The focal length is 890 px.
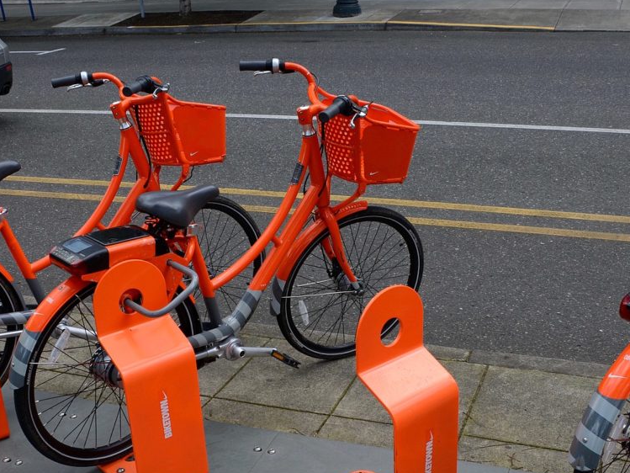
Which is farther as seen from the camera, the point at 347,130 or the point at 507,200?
the point at 507,200

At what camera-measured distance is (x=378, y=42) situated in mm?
13616

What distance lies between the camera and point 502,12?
623 inches

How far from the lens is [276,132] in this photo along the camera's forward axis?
8771mm

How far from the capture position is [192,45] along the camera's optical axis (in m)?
14.3

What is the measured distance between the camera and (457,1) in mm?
17523

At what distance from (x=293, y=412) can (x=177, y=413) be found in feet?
2.64

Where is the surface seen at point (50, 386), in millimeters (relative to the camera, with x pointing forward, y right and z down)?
(4312, -1301, 737)

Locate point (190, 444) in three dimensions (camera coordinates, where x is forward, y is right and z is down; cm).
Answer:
(345, -49, 82)

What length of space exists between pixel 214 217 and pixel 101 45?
11.0 meters

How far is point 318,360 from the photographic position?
456cm

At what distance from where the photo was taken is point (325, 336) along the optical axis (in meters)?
4.70

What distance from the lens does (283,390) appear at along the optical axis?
13.9 feet

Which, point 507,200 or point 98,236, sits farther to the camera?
point 507,200

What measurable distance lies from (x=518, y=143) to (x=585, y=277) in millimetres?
2933

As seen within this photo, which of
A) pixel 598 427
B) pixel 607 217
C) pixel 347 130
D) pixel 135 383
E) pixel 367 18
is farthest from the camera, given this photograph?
pixel 367 18

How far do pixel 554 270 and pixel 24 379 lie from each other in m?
3.44

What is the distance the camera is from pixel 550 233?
6.12m

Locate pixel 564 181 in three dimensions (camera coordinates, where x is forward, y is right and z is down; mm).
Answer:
(7149, 1991, -436)

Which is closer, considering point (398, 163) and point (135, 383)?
point (135, 383)

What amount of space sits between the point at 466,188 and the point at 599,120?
235cm

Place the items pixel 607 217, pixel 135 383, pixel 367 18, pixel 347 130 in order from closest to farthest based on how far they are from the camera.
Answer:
pixel 135 383
pixel 347 130
pixel 607 217
pixel 367 18

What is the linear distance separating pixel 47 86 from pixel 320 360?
8268mm
